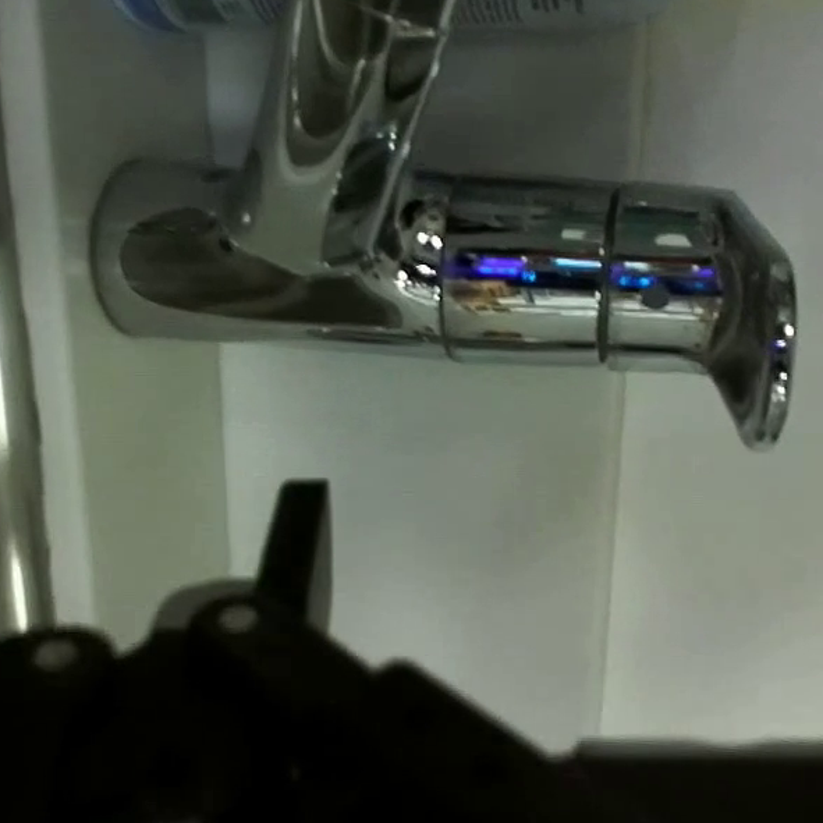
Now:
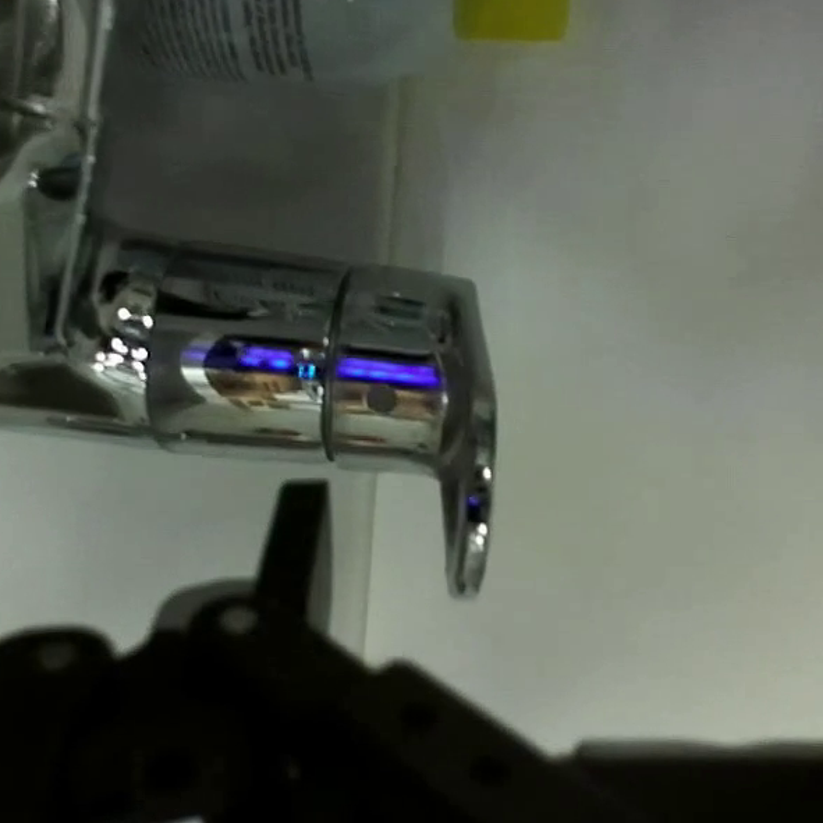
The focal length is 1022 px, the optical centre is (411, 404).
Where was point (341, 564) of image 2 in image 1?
[592, 481]
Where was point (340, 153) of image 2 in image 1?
[591, 89]
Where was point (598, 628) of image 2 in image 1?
out of view
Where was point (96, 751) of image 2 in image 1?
on the gripper
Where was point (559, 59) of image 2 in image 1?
out of view
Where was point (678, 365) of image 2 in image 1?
out of view
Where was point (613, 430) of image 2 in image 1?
out of view
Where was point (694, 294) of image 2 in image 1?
out of view
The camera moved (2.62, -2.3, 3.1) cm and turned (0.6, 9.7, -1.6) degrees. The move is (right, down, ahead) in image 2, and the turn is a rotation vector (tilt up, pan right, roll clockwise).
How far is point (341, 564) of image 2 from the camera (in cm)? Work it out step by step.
Match in image 1: (592, 481)
Lens distortion: small
With the camera's turn undone = (592, 481) rotated by (-0.6, -9.7, 1.6) degrees = (415, 493)
Parallax in x = 415 - 341 = 74 px
Pixels from centre = 415 - 411 = 4 px
Depth = (focal length * move right - pixels from centre * move ahead) / parallax = (1022 * 2.62 - 4 * 3.1) / 74 = (2677.64 - 12.4) / 74 = 2665.24 / 74 = 36.0 cm
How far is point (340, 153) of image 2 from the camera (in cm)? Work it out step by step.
Match in image 1: (591, 89)
Lens distortion: small
With the camera's turn undone = (591, 89) rotated by (-0.6, -9.7, 1.6) degrees = (424, 108)
Parallax in x = 424 - 340 = 84 px
Pixels from centre = 424 - 411 = 13 px
Depth = (focal length * move right - pixels from centre * move ahead) / parallax = (1022 * 2.62 - 13 * 3.1) / 84 = (2677.64 - 40.3) / 84 = 2637.34 / 84 = 31.4 cm
